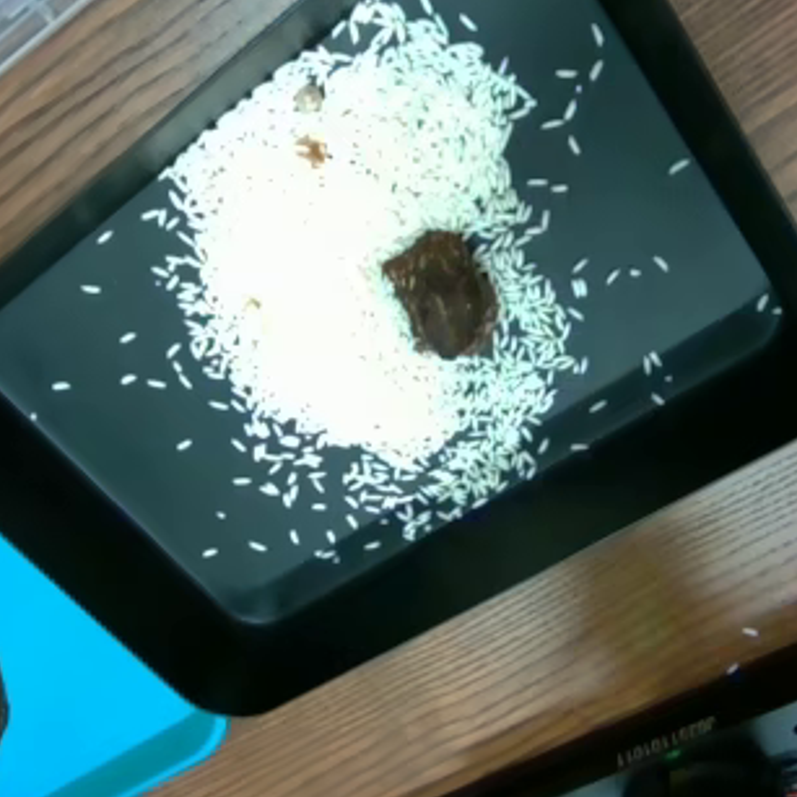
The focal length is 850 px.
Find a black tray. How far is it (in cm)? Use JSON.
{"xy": [247, 624], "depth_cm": 35.6}
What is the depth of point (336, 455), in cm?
31.8
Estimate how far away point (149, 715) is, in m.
0.388
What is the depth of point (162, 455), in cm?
32.4
